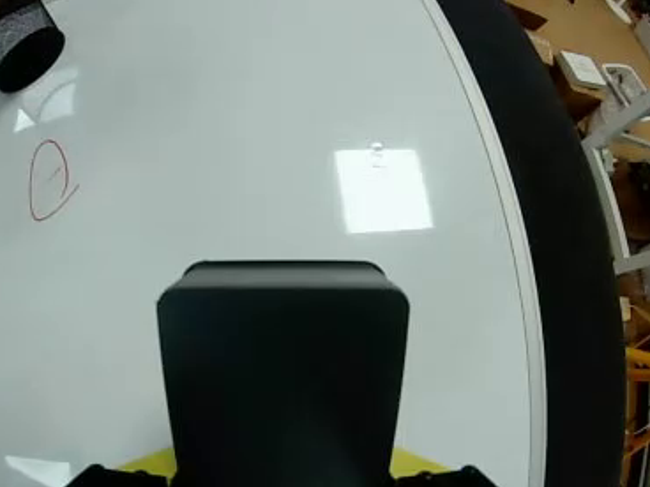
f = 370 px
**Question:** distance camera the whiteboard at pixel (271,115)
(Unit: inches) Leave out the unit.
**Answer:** 10.0

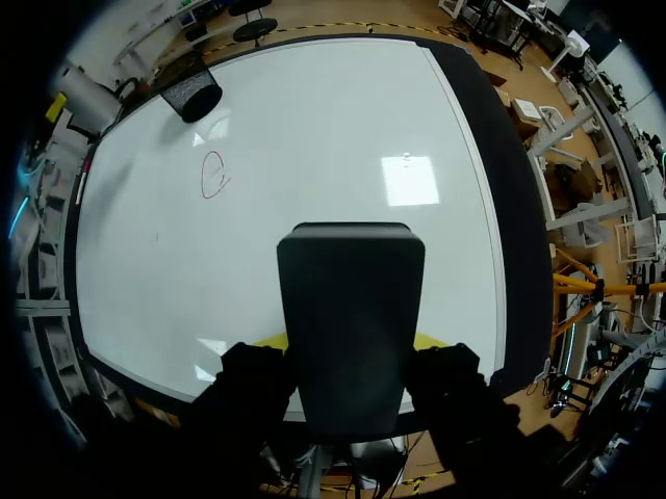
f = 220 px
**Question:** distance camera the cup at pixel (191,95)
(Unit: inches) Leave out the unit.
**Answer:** 9.3

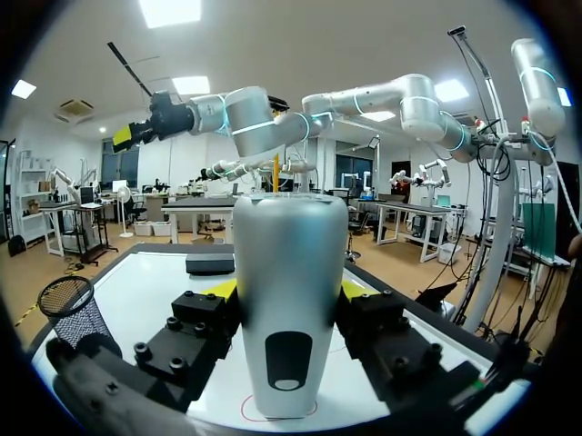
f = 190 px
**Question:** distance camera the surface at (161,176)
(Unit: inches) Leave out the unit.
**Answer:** 170.3

